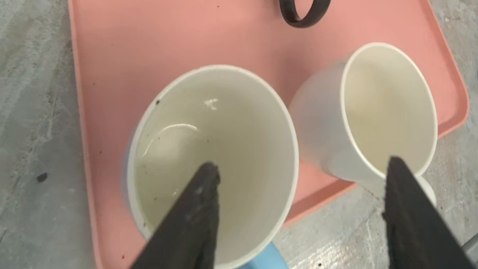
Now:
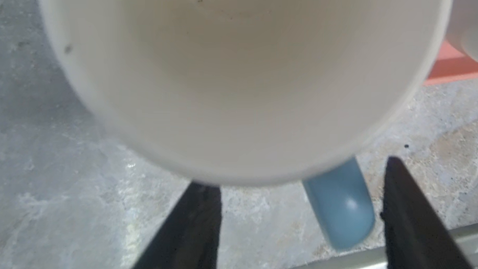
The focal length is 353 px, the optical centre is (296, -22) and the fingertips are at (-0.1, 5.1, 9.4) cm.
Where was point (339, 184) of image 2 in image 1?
[267, 258]
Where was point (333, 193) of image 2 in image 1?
[264, 264]
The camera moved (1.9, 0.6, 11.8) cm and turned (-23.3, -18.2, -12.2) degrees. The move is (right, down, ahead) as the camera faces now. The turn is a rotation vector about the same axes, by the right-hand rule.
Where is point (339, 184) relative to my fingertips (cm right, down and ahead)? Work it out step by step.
Match in image 1: (267, 258)
Lens distortion: small, but non-square pixels can throw off triangulation
Estimated depth ≈ 8.9 cm
Right of the camera ≈ 1.1 cm
Down from the camera ≈ 4.9 cm
From the fingertips = (right, down, depth) − fingertips = (1.1, 4.9, 8.9) − (-0.1, 5.1, 9.4) = (1.2, -0.2, -0.5) cm
Between the fingers? yes
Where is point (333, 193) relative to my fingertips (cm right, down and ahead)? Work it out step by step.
Match in image 1: (264, 264)
Lens distortion: small, but non-square pixels can throw off triangulation
Estimated depth ≈ 8.9 cm
Right of the camera ≈ 0.9 cm
Down from the camera ≈ 5.1 cm
From the fingertips = (right, down, depth) − fingertips = (0.9, 5.1, 8.9) − (-0.1, 5.1, 9.4) = (1.0, 0.0, -0.5) cm
Between the fingers? yes
